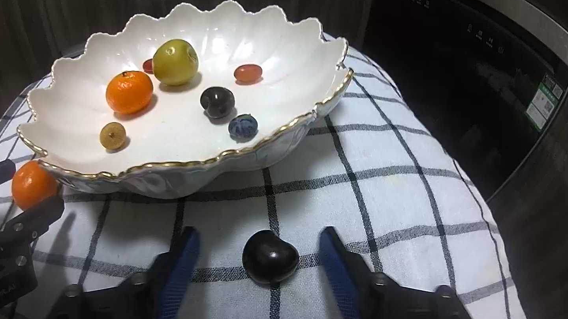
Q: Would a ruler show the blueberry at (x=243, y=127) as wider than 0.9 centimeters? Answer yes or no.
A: Yes.
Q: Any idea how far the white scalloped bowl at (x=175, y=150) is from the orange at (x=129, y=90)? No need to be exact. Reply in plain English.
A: Estimated: 8 centimeters.
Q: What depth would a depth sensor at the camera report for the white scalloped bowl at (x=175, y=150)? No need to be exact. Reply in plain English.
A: 18 centimeters, roughly.
